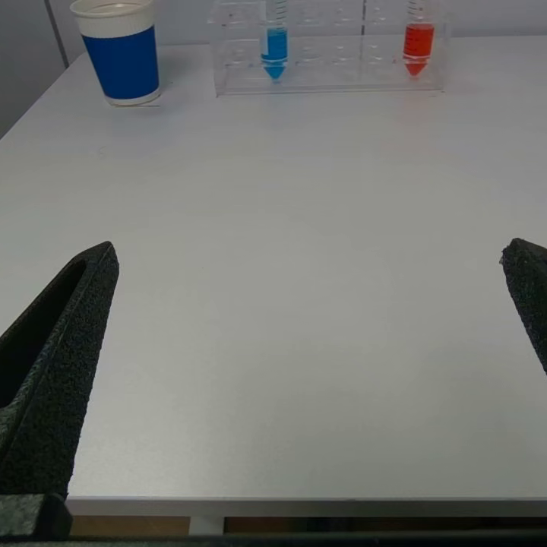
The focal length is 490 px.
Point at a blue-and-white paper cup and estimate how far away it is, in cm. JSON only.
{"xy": [115, 23], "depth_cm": 44.4}
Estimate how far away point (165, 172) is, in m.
0.405
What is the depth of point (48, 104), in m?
0.517
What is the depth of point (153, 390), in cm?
24.9
